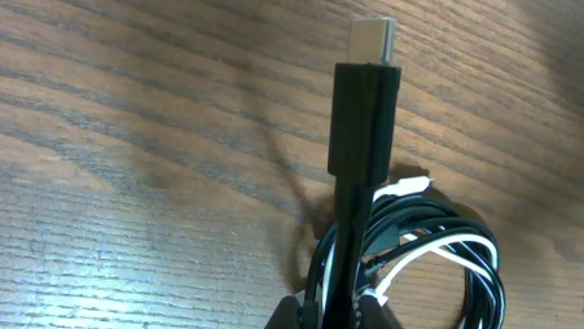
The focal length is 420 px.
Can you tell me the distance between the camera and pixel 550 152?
9.25 inches

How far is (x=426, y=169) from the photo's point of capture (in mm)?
212

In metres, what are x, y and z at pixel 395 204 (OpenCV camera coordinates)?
(0.049, 0.019, 0.196)

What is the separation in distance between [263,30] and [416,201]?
10.6 centimetres

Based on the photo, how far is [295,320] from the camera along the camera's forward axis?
0.261 feet

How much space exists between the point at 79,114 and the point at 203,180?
0.05 m

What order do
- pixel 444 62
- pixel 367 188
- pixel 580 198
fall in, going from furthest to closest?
pixel 580 198, pixel 444 62, pixel 367 188

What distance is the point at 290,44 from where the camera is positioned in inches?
7.49

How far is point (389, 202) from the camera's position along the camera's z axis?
19.6 centimetres

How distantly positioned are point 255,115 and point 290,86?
0.069 feet

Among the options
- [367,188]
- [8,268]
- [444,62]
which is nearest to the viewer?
[367,188]

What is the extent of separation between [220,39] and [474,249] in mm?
160

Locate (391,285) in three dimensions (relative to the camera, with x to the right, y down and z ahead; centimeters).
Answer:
(5.1, 6.2, 21.0)

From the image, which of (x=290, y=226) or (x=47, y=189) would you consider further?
(x=290, y=226)

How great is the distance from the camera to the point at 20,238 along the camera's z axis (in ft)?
0.55

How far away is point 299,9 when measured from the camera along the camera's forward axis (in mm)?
191

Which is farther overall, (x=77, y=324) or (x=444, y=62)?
(x=444, y=62)

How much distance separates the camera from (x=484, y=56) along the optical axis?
0.22 meters

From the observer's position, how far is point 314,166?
19.6cm

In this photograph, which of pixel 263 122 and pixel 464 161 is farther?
pixel 464 161

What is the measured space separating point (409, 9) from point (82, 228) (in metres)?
0.18

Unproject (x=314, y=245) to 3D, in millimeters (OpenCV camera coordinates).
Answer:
(11, 38, 198)

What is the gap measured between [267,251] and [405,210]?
0.07 metres
